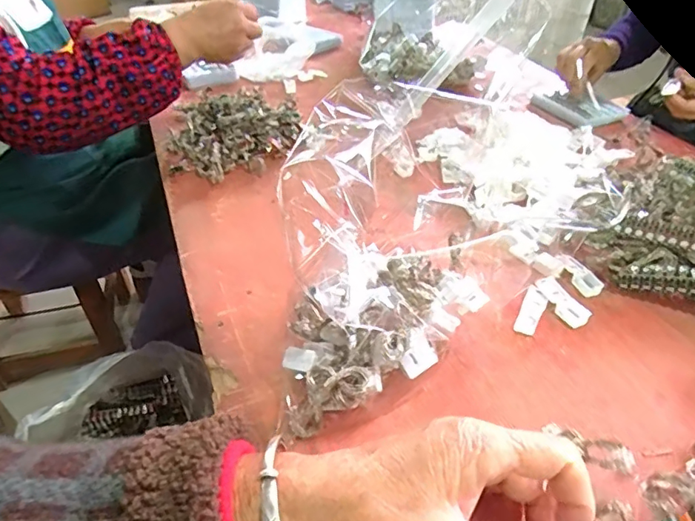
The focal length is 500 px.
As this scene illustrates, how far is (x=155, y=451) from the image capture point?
0.22m

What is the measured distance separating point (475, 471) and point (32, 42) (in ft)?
2.98

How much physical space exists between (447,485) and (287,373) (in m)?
0.22

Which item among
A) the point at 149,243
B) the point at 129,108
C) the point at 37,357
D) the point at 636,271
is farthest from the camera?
the point at 37,357

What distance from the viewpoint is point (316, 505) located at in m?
0.20

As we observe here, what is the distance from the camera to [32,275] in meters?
0.81

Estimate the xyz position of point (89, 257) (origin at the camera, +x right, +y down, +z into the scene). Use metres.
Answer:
(-0.417, -0.004, 0.811)

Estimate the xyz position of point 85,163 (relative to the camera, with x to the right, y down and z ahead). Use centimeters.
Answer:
(-41.7, -15.5, 79.9)

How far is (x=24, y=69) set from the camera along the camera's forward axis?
59.0 cm

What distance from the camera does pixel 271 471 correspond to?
0.707ft

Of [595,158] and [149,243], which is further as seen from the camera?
[149,243]

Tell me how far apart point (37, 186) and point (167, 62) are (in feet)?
0.95

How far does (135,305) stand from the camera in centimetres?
125.6

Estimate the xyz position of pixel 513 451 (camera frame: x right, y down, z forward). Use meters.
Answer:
(0.070, 0.081, 0.212)

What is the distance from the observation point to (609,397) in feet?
1.28

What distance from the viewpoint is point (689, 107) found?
75.6 centimetres

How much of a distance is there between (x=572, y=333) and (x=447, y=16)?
0.78m

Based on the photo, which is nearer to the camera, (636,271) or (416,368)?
(416,368)

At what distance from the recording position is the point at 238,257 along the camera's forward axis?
0.53 m

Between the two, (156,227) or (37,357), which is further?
(37,357)

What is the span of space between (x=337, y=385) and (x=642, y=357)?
0.27 meters

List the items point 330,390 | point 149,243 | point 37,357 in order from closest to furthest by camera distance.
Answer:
point 330,390 < point 149,243 < point 37,357

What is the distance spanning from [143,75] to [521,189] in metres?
0.49
